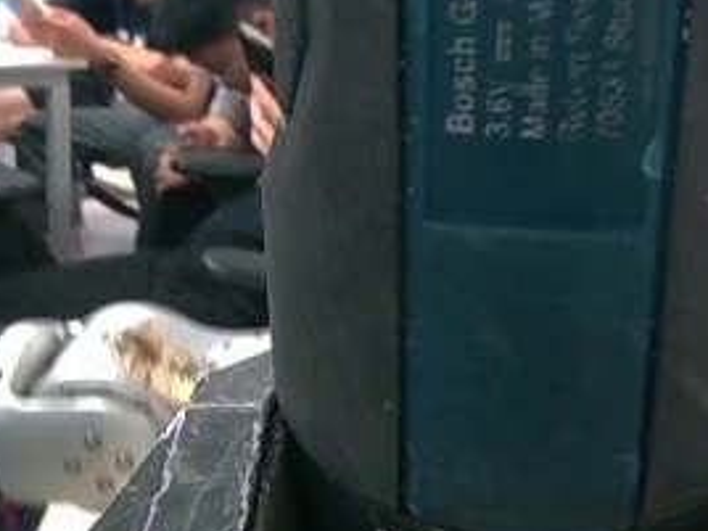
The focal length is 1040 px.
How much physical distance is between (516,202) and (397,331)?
0.011m

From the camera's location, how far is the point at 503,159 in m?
0.060

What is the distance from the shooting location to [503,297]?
0.062 meters

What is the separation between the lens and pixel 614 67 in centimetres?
5.7

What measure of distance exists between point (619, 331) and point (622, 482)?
1.1 cm

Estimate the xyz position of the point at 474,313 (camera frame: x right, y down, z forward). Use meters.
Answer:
(0.007, 0.003, 0.063)

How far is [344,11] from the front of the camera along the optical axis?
61 mm

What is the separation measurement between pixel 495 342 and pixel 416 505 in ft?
0.045

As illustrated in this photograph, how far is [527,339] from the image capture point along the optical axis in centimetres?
6.2

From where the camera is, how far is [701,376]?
2.51 inches

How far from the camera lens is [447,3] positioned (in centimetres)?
5.8

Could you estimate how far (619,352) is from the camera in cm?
6.2

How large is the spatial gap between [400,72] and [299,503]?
0.115 ft

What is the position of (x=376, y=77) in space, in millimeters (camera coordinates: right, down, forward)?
(1, -11, 61)

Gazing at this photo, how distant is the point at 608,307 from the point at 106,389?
0.968ft

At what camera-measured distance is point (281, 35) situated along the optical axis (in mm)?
66

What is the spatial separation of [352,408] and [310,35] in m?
0.024

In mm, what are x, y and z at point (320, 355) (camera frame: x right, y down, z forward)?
(-2, 6, 69)
